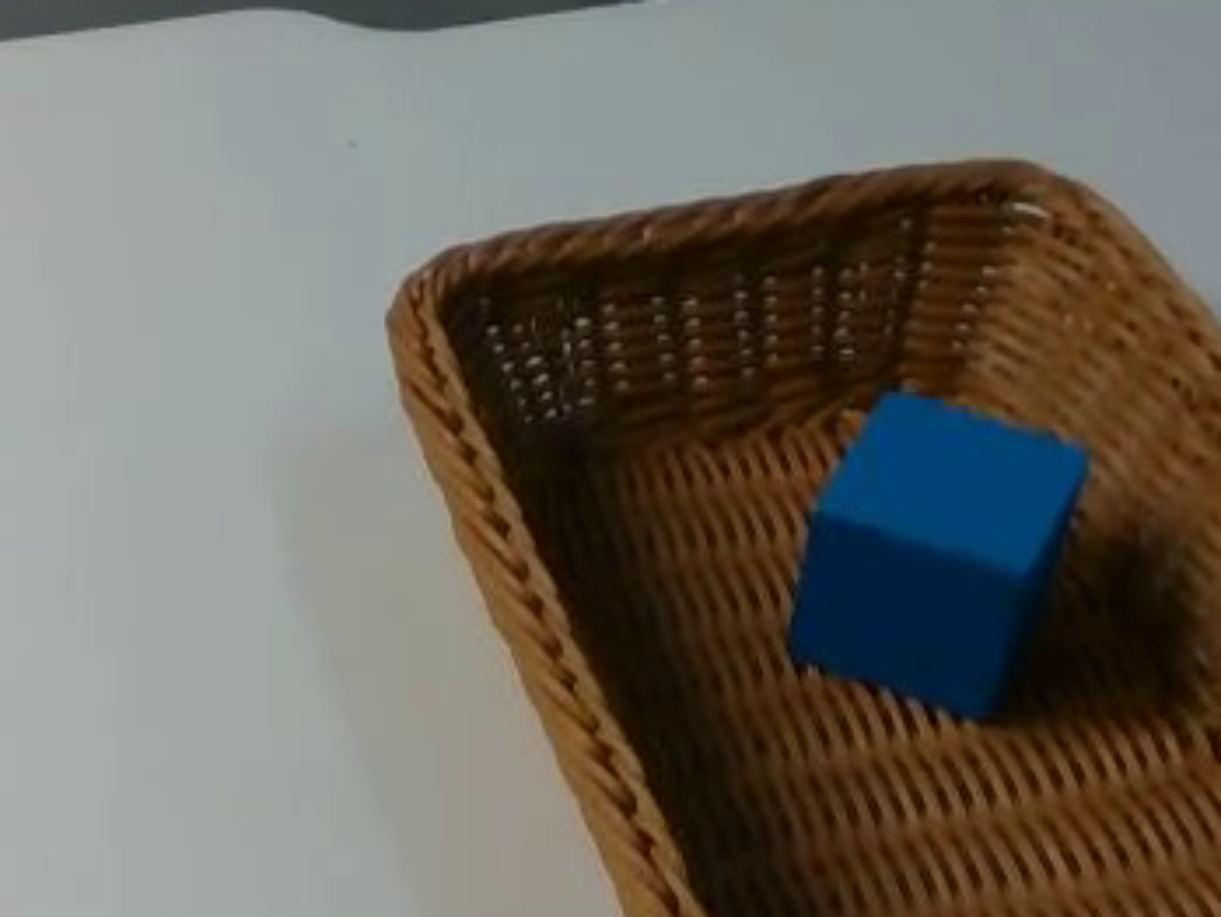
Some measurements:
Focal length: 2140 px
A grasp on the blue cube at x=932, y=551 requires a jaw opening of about 5 cm.
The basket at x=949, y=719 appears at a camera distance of 53 cm.
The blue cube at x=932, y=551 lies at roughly 49 cm from the camera.
